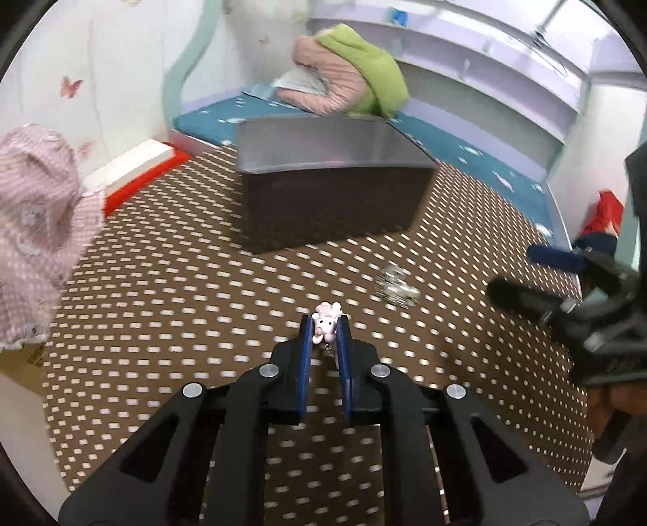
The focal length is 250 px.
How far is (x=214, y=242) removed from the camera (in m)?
0.174

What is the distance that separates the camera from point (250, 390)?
6.4 cm

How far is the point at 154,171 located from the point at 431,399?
1.188 meters

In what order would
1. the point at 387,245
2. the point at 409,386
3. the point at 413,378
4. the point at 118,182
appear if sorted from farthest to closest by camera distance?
the point at 118,182, the point at 387,245, the point at 413,378, the point at 409,386

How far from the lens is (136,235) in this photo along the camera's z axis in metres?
0.169

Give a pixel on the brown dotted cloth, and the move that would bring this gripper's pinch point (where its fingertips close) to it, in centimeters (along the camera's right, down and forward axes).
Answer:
(182, 308), offset (-8.9, -0.5, 0.7)

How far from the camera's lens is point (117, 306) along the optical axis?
0.416 ft

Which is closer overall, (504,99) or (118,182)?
(118,182)

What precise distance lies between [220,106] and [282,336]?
1.481 m

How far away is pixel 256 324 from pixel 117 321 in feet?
0.336

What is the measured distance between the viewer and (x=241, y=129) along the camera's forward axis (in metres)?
0.161

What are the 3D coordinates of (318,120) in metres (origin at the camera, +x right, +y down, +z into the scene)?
(-0.005, -0.120, 0.189)

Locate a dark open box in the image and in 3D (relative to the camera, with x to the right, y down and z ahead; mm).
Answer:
(324,182), at (0, -46, 141)

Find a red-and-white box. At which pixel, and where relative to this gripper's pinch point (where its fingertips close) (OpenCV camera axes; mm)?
(138, 170), offset (-802, -423, 665)

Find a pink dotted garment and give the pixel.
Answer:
[37, 227]

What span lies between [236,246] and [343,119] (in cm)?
14.5

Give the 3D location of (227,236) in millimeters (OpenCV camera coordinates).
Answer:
(-74, -18, 180)

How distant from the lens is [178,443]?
0.128 feet

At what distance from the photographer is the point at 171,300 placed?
0.457 ft

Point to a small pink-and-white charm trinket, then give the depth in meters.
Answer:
(326, 320), 0.126 meters

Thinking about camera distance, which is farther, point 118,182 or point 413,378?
point 118,182

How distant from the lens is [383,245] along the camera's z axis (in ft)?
0.636
